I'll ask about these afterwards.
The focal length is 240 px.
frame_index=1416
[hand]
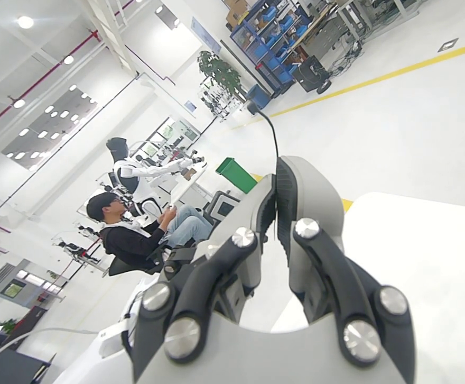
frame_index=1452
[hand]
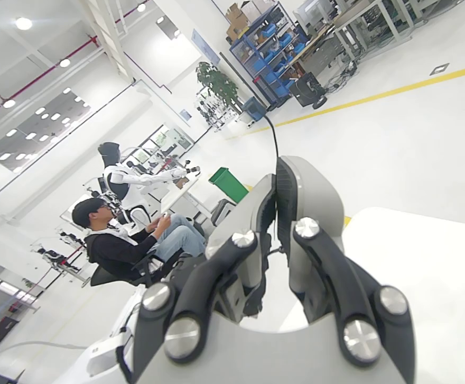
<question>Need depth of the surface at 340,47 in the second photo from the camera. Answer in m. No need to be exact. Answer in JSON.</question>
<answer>{"value_m": 3.6}</answer>
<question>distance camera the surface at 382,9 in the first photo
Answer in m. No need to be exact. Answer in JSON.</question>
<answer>{"value_m": 3.0}</answer>
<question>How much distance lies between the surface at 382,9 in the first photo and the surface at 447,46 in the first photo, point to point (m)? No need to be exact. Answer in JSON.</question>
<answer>{"value_m": 2.1}</answer>
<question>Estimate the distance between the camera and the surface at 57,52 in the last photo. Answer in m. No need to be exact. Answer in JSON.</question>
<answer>{"value_m": 6.2}</answer>
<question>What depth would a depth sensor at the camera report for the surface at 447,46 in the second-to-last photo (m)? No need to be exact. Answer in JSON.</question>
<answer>{"value_m": 1.6}</answer>
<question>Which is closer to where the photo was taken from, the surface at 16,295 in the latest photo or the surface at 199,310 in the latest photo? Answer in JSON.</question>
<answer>{"value": "surface at 199,310 in the latest photo"}</answer>
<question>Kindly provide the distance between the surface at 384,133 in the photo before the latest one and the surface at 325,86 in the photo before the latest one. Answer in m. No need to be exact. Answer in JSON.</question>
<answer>{"value_m": 2.0}</answer>
